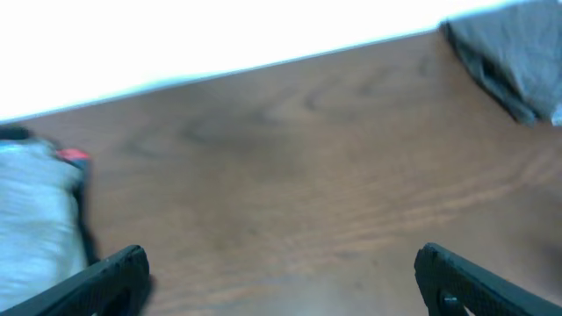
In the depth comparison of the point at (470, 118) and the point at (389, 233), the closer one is the point at (389, 233).
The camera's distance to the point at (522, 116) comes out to 19.8 inches.
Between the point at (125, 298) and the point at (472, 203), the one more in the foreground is the point at (125, 298).
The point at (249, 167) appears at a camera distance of 16.8 inches.
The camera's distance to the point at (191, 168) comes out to 16.4 inches.
